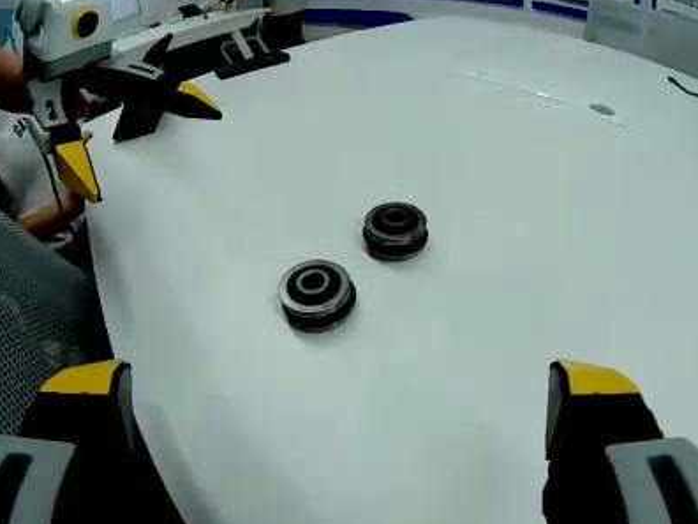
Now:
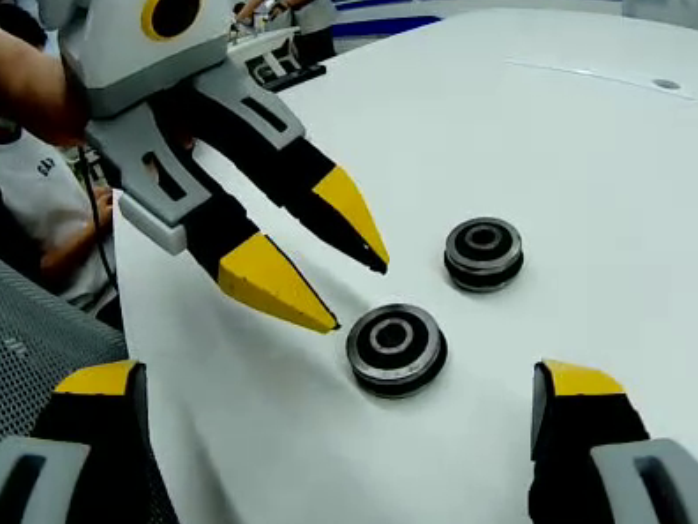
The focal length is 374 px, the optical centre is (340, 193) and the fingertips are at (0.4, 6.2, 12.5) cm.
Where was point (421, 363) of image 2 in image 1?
[333, 303]
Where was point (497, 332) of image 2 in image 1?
[399, 291]
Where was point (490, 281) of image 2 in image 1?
[397, 251]
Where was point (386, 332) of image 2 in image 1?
[309, 278]
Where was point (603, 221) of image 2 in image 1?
[505, 217]
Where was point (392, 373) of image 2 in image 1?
[310, 308]
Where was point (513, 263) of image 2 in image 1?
[418, 239]
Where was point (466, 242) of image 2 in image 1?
[381, 219]
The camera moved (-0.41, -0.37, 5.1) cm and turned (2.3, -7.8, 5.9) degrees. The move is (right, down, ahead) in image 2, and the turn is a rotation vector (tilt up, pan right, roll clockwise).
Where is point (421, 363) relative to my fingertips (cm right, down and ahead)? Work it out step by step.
Same point in image 1: (333, 303)
Lens distortion: too large to triangulate
Depth ≈ 13.5 cm
Right of the camera ≈ 3.2 cm
Down from the camera ≈ 6.7 cm
From the fingertips = (right, down, depth) − fingertips = (3.2, 6.7, 13.5) − (0.4, 6.2, 12.5) = (2.8, 0.5, 1.0) cm
Between the fingers? maybe
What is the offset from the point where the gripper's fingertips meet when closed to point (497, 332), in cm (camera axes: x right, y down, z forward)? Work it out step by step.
Same point in image 1: (399, 291)
Lens distortion: too large to triangulate
Depth ≈ 15.5 cm
Right of the camera ≈ 7.4 cm
Down from the camera ≈ 6.5 cm
From the fingertips = (right, down, depth) − fingertips = (7.4, 6.5, 15.5) − (0.4, 6.2, 12.5) = (7.0, 0.3, 3.0) cm
Between the fingers? no
